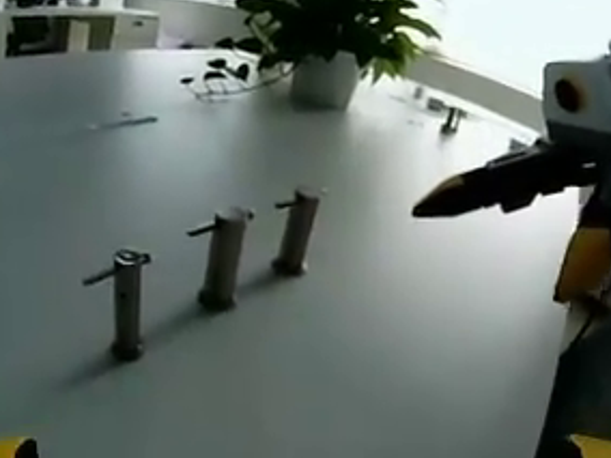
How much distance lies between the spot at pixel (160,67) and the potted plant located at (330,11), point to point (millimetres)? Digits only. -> 418
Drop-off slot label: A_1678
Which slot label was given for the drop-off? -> The drop-off slot label is A_1678.
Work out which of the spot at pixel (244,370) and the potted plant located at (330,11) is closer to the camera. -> spot at pixel (244,370)
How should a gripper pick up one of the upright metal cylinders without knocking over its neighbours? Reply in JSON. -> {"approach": "come in slowly from above or from an open side", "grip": "close gently around the cylindrical body", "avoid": "bumping the thin pin sticking out near the top", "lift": "straight up before moving sideways"}
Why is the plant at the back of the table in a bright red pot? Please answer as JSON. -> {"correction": "the pot is not bright red", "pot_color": "white or pale grey"}
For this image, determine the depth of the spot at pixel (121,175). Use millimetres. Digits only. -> 429
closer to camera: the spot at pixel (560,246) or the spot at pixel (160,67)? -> spot at pixel (560,246)
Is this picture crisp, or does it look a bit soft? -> It looks soft and somewhat blurry, with little fine detail.
